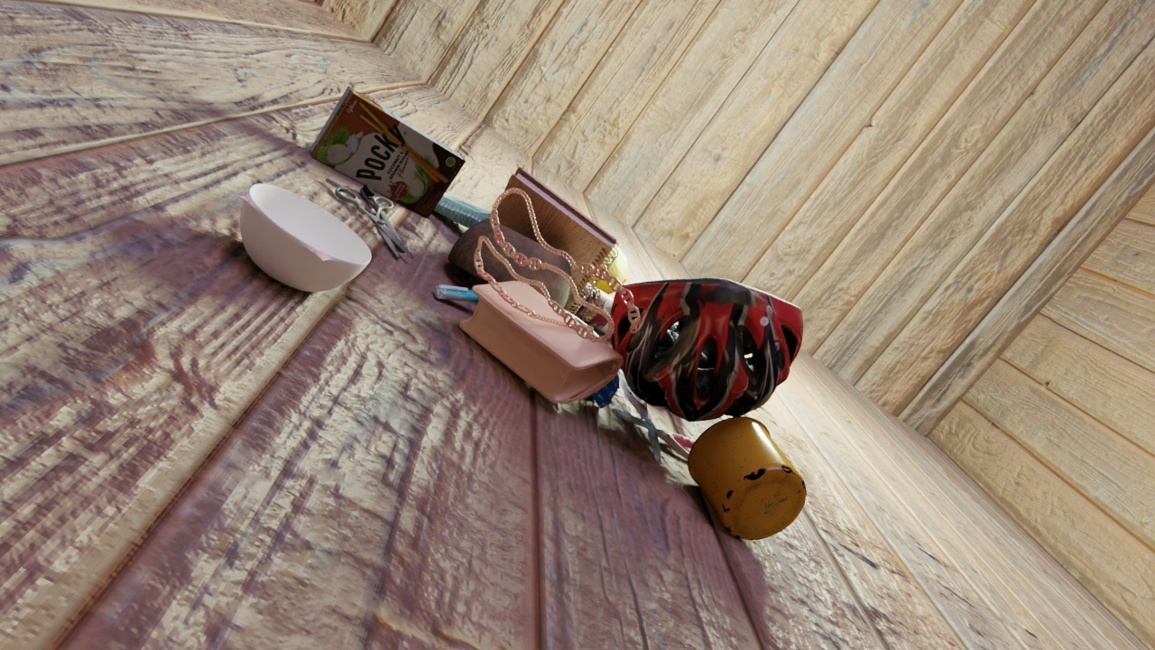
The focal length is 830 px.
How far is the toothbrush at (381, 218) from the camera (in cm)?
104.0
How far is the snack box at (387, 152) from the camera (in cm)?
115.0
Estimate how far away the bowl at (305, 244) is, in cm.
71.0
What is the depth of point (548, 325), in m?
0.805
